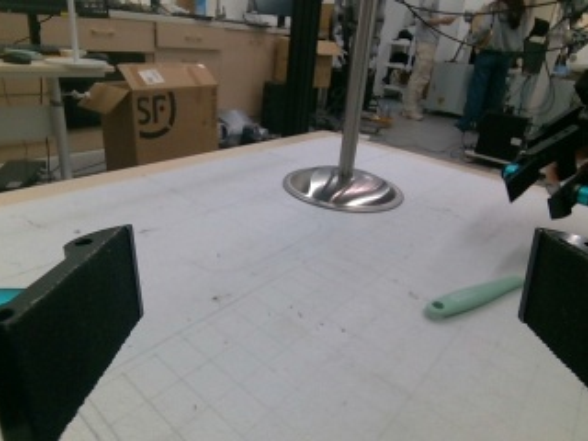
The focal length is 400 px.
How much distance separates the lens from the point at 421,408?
0.690 feet

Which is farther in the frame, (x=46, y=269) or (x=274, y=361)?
(x=46, y=269)

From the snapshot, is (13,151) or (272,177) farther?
(13,151)

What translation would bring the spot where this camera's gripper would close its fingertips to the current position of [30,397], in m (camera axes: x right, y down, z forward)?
(-0.047, 0.018, -0.057)

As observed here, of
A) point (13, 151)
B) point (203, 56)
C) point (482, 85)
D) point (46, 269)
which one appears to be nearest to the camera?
point (46, 269)

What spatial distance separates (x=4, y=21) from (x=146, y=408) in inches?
88.12

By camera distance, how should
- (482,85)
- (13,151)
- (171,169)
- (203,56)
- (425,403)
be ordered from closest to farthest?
(425,403) → (171,169) → (13,151) → (203,56) → (482,85)

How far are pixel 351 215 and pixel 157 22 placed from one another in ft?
8.07

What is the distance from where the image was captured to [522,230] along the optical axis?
1.501 feet

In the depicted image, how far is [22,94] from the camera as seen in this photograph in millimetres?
1932

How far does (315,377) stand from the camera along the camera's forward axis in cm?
22.3

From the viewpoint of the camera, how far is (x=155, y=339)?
0.24 meters

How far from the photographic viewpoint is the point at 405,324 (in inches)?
10.86

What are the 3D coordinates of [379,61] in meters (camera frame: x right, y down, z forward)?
(0.856, -1.595, 4.002)

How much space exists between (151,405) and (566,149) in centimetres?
38.6

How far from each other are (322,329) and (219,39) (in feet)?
9.49

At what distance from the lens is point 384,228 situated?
425 mm

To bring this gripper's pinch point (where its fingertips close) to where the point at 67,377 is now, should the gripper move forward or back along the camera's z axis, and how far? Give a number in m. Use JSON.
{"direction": "back", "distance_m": 0.049}

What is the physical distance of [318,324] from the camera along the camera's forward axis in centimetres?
26.6

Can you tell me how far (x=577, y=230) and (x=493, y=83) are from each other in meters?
3.26

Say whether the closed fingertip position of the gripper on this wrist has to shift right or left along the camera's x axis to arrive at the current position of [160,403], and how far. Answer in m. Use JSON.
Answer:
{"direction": "left", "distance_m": 0.075}

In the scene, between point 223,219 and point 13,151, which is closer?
point 223,219

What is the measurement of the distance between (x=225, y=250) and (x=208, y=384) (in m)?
0.15

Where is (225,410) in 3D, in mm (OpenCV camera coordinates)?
(-34, 94, 196)

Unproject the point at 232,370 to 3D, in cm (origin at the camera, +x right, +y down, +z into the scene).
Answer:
(-3.4, 8.3, 22.1)

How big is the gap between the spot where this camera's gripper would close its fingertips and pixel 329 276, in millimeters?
215

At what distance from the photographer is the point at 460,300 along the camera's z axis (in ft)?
0.97
